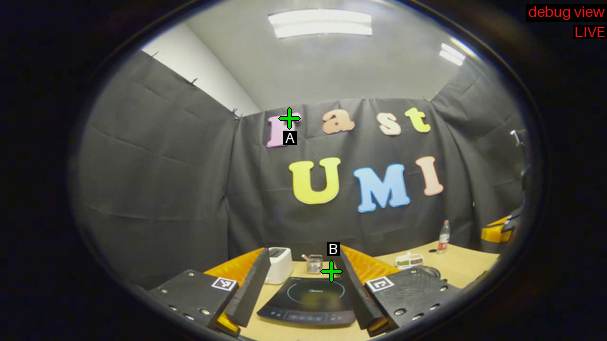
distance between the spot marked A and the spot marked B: 53 in
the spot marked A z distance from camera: 49 in
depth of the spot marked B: 27 in
